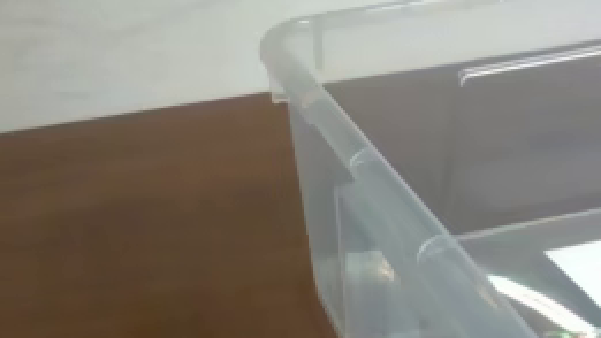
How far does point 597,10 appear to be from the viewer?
38.3cm

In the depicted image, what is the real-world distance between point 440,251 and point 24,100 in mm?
489

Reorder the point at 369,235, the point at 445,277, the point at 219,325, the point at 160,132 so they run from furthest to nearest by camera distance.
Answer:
the point at 160,132 > the point at 219,325 > the point at 369,235 > the point at 445,277

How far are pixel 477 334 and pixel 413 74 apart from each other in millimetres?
221

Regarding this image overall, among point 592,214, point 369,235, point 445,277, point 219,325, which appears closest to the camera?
point 445,277

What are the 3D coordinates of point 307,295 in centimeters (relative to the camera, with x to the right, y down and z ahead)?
(0.2, 6.6, 39.5)

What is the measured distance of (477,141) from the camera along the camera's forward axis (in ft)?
1.308

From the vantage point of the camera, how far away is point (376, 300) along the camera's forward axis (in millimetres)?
337

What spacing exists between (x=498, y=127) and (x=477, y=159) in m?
0.019

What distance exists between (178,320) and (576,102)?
0.228m

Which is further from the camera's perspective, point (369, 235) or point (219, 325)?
point (219, 325)

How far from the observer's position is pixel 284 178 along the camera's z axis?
0.507 m

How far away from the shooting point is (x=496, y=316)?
16.9cm

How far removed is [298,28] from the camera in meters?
0.347

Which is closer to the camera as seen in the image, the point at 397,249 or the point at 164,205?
the point at 397,249

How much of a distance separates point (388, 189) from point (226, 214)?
0.849 feet

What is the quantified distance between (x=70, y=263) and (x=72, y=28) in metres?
0.234

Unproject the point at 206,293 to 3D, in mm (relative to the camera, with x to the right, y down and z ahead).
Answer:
(-51, 67, 399)

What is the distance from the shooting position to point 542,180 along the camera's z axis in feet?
1.378

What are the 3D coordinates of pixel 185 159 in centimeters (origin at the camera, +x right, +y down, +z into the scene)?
(-8.4, -0.7, 53.9)

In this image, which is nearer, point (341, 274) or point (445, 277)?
point (445, 277)

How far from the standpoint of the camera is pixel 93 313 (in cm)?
38.5

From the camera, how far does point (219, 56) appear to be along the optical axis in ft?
2.034
